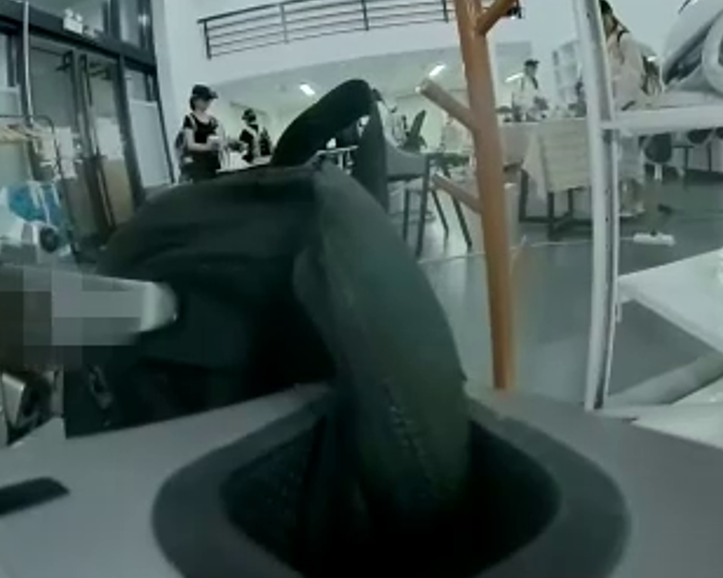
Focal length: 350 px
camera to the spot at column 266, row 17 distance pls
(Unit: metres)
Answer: 4.619 metres
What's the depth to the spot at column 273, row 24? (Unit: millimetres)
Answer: 4669 millimetres
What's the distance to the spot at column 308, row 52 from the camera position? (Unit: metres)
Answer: 4.871 metres
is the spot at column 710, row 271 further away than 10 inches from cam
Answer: yes
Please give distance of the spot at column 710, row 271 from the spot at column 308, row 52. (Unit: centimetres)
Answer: 593.8 centimetres
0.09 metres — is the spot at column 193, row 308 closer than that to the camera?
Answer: no
